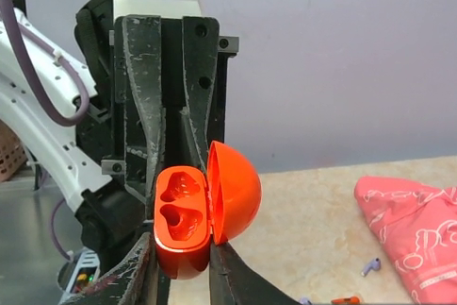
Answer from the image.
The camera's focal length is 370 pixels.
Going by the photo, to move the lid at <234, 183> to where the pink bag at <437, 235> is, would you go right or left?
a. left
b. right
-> b.
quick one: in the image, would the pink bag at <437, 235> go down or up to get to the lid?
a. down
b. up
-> b.
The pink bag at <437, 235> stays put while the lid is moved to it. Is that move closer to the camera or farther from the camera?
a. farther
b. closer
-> a.
